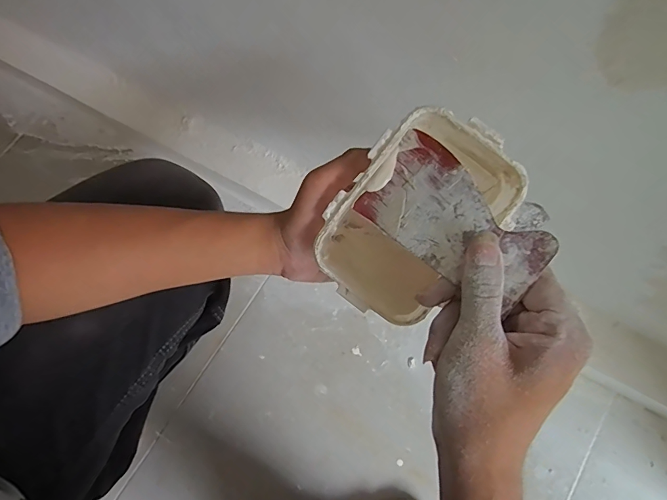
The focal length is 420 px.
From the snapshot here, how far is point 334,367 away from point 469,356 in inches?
20.38

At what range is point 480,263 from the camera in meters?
0.240

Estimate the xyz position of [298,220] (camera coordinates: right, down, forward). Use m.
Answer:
(-0.026, -0.022, 0.310)

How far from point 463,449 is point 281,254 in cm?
18.7

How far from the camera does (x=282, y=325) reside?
72.9 cm

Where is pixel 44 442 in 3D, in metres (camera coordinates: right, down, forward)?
(-0.232, 0.155, 0.336)

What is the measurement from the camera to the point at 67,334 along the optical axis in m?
0.337

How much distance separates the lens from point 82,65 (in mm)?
803

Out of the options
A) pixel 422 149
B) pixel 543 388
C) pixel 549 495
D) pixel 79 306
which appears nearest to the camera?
pixel 543 388

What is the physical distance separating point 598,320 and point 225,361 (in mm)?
622

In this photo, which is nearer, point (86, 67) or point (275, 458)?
point (275, 458)

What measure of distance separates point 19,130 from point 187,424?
691 millimetres

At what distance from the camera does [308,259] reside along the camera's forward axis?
334mm

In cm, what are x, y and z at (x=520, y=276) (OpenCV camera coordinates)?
(10.8, 1.5, 24.1)

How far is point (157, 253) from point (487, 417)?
0.247m

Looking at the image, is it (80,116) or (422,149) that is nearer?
(422,149)

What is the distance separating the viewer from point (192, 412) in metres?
0.688

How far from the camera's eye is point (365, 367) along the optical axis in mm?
703

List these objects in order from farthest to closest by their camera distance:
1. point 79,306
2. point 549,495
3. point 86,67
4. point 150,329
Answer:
point 86,67 → point 549,495 → point 150,329 → point 79,306

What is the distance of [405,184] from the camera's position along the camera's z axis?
0.944ft

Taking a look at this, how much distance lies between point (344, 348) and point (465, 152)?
18.61 inches

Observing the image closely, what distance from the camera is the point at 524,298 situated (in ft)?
0.788
